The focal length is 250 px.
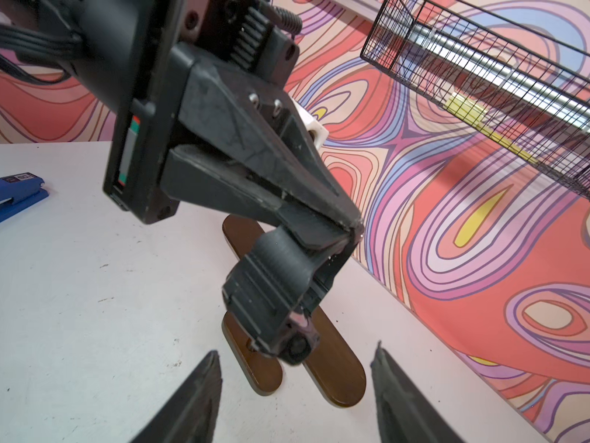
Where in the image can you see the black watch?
[271, 299]

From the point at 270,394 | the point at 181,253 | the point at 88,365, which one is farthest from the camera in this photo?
the point at 181,253

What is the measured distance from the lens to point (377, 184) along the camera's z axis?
0.628m

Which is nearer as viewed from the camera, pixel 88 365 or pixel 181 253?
pixel 88 365

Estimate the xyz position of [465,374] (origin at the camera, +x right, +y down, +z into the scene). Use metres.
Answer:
(0.366, 0.305, 0.524)

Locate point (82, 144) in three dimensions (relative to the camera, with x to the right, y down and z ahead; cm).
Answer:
(-46.5, -15.7, 54.9)

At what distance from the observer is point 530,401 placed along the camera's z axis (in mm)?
526

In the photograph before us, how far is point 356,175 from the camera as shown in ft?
2.146

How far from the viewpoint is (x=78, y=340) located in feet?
1.002

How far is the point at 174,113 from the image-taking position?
90 millimetres

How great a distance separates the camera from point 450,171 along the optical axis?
537 mm

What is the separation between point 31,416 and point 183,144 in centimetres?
33.3

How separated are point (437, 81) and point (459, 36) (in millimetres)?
74

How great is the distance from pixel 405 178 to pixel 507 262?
264 mm

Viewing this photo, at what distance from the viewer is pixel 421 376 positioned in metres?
0.476

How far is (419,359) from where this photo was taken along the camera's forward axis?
0.504 metres

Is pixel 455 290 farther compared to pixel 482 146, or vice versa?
pixel 455 290

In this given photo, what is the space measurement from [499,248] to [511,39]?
365 millimetres
